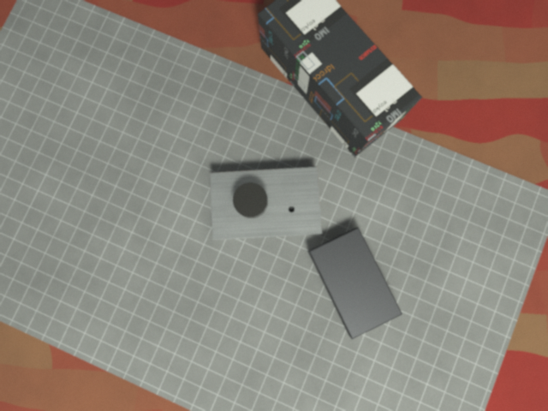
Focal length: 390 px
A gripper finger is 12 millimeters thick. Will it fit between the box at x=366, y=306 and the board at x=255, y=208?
no
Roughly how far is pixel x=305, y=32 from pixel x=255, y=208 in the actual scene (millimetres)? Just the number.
115
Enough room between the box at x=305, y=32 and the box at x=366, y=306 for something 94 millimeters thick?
no
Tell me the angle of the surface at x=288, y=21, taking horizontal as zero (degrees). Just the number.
0
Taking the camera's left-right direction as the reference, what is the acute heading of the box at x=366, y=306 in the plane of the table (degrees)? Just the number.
64
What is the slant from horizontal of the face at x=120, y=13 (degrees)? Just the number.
6
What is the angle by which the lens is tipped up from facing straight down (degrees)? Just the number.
6
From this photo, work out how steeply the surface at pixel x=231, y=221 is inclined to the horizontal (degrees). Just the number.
0
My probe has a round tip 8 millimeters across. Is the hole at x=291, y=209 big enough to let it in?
no
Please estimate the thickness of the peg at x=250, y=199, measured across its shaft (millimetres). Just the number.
23
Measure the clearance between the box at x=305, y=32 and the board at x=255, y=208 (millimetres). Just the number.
28
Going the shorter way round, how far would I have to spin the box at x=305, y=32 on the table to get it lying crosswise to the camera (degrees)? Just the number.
51
